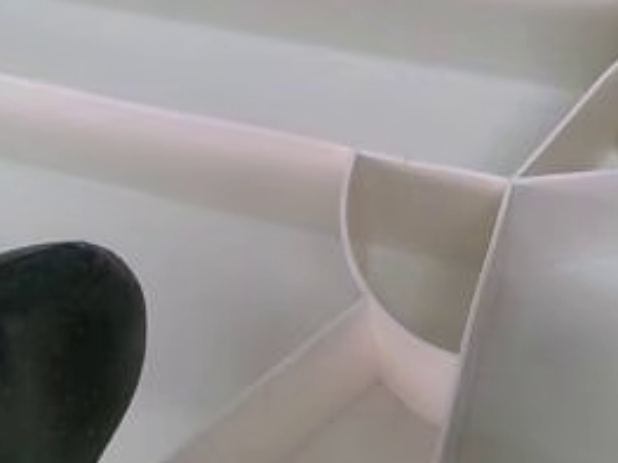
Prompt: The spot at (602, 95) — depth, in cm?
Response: 18.2 cm

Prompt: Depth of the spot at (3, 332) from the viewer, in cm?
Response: 7.4 cm

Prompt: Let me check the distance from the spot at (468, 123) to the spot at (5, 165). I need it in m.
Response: 0.105 m

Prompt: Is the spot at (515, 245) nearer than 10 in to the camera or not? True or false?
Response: true

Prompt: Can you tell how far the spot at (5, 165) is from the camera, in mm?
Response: 216 mm

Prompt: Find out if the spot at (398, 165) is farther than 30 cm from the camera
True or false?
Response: false

